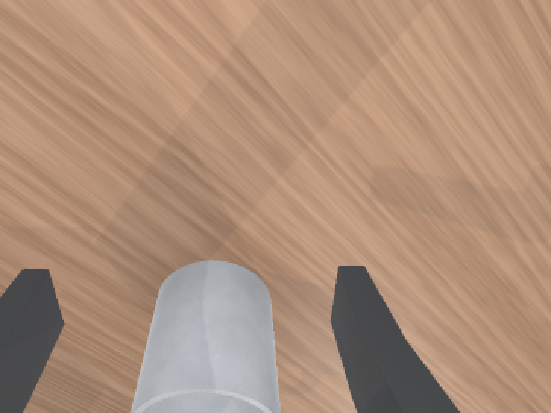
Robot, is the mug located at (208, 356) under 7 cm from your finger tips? no
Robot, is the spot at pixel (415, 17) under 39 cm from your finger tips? yes
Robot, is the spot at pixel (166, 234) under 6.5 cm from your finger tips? no
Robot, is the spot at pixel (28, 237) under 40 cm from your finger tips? yes
